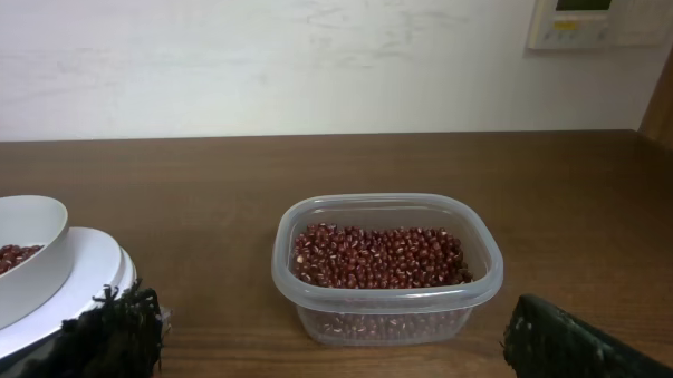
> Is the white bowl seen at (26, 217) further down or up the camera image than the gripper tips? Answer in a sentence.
The white bowl seen at (26, 217) is further up in the camera image.
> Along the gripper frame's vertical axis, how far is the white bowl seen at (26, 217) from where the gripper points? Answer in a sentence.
Move 0.086 m down.
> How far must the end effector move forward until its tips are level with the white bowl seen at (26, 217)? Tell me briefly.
0.186 m more.
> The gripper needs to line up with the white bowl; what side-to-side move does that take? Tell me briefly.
Estimate: 0.265 m left.
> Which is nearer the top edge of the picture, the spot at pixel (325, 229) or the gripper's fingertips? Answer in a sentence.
The spot at pixel (325, 229) is closer to the top edge than the gripper's fingertips.
